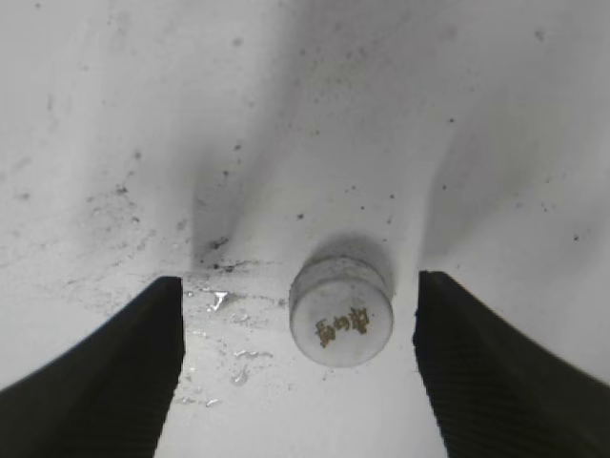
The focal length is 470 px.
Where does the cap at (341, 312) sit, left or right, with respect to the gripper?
right

